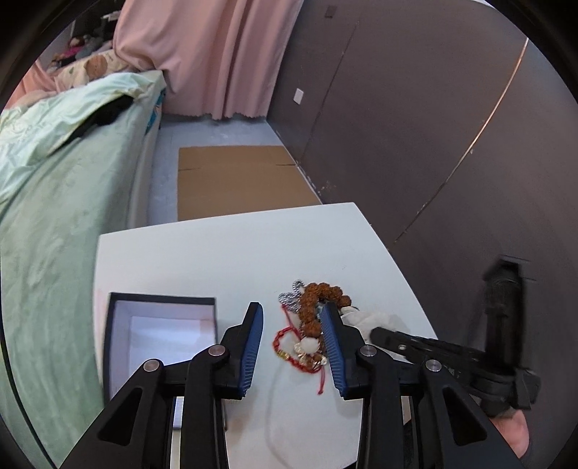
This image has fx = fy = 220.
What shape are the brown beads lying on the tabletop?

The brown beads are round.

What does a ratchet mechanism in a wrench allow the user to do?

It lets the user turn a fastener in one direction while swinging the handle back freely, without lifting the tool off.

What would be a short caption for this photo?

Robot gripper reaching for jewellery on a table

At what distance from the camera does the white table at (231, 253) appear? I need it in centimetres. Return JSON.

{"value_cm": 28.1}

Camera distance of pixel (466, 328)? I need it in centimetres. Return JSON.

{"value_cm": 49.2}

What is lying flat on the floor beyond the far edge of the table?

A flat brown piece of cardboard is on the floor beyond the table.

